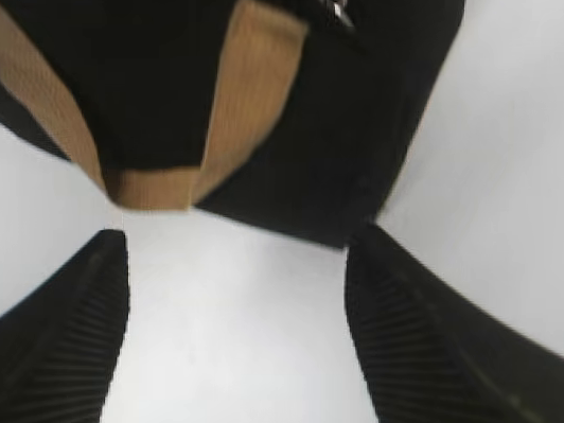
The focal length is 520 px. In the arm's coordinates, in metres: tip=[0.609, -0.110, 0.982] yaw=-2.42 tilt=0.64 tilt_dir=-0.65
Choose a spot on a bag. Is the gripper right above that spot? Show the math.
Bag: at (368, 84)
Going straight down, the gripper lands at: (275, 266)
Gap right in the image ~ 0.050 m
Gap up in the image ~ 0.088 m
Image right, in the arm's axes = (cos(yaw), sin(yaw)) = (cos(-2.42), sin(-2.42)) = (-0.751, -0.661)
Image up, in the arm's axes = (-sin(yaw), cos(yaw)) = (0.661, -0.751)
Move = gap right * image right + gap up * image up = 0.050 * (-0.751, -0.661) + 0.088 * (0.661, -0.751) = (0.021, -0.099) m
Goal = tip + move = (0.609, -0.110) + (0.021, -0.099) = (0.630, -0.209) m
Distance to move = sqrt(0.021**2 + (-0.099)**2) = 0.101 m
Lined up (within 0.02 m)? 0.101 >= 0.02, so no
